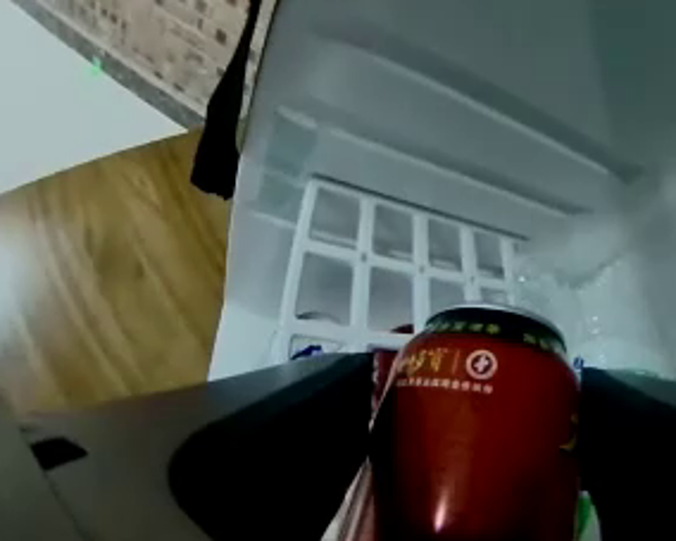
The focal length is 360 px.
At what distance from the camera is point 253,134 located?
6.49 inches

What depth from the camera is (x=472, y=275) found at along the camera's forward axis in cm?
18.6

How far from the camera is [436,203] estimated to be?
0.615 ft

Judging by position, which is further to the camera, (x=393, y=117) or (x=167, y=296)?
(x=167, y=296)

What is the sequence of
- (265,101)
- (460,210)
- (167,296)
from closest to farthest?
(265,101) < (460,210) < (167,296)

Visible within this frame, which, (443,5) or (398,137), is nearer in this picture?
(443,5)

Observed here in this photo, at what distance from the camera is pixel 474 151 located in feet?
0.49

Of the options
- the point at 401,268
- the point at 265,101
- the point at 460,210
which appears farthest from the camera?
the point at 460,210

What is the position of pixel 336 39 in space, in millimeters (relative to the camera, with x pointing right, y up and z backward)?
(-6, 78, -112)

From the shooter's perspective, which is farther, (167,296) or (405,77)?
(167,296)

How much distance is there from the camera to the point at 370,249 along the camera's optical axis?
0.548ft

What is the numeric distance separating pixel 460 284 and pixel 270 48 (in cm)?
13.9

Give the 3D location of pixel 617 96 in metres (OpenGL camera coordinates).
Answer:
(0.109, 0.070, -0.103)

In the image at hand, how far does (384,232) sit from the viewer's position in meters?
0.21

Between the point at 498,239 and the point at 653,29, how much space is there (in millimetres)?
146

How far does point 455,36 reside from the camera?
0.331 ft

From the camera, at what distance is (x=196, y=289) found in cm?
42.1

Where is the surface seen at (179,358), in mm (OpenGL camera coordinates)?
(-163, -90, -392)

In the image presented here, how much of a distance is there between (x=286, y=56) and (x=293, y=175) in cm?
6.9

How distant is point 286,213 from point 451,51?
138 mm

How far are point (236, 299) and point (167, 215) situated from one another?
0.17 metres

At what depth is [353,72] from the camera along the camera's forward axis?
12.4 cm

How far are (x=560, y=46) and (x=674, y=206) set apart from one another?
0.390 feet
